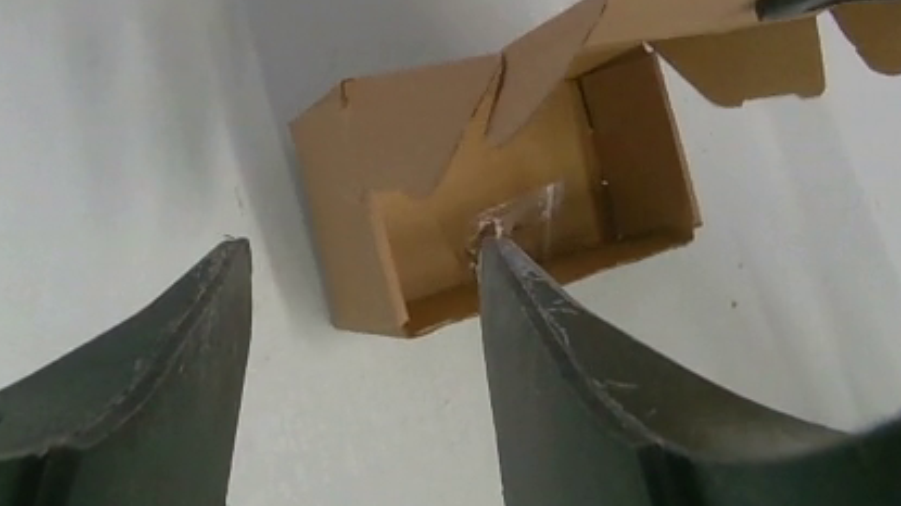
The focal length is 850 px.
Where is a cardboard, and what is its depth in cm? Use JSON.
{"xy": [404, 153], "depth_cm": 28.9}
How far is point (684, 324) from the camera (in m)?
0.458
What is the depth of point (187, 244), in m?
0.338
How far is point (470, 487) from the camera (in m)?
0.364
